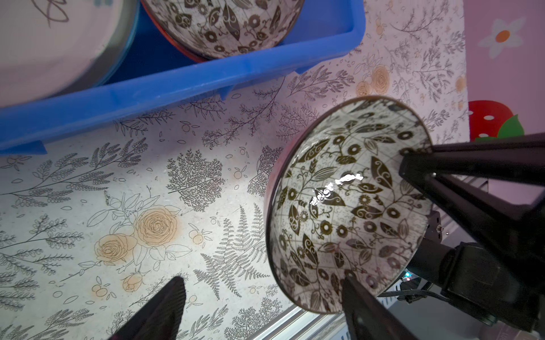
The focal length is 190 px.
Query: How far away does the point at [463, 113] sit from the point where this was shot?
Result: approximately 0.392 m
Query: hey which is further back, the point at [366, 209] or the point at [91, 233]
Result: the point at [91, 233]
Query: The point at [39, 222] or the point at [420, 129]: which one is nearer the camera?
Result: the point at [420, 129]
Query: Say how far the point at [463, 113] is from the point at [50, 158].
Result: approximately 0.645 m
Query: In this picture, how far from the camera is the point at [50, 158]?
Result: approximately 0.162 m
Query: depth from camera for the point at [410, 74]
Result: approximately 0.319 m
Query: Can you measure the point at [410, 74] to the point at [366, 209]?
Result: approximately 0.297 m
